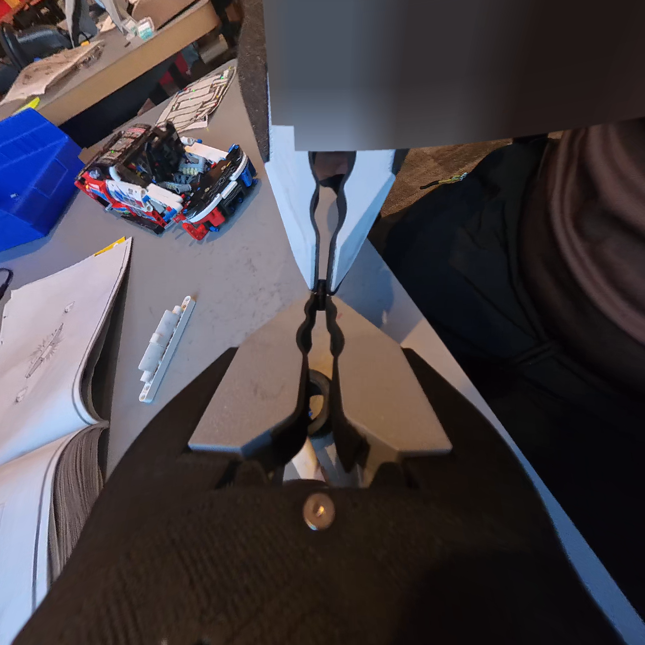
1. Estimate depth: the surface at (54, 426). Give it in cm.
22.7 centimetres.
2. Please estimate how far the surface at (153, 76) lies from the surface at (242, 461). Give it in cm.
80.8 centimetres.
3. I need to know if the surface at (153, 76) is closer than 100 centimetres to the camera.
Yes.
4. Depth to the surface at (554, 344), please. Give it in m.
0.251 metres.
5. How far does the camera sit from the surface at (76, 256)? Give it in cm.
39.2 centimetres.
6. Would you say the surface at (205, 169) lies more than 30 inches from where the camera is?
No.
